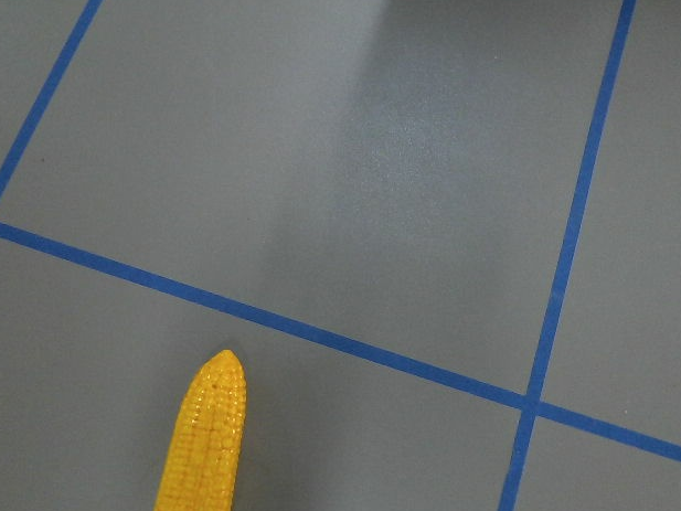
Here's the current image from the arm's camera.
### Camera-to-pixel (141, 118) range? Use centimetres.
About 37.1cm

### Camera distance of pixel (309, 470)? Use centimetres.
About 33.1cm

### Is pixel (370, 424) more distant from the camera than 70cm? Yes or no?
No

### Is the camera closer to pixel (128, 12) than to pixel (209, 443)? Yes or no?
No

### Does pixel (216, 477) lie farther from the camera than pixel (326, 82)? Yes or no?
No

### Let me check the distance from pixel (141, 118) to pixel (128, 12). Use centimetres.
About 8.9cm

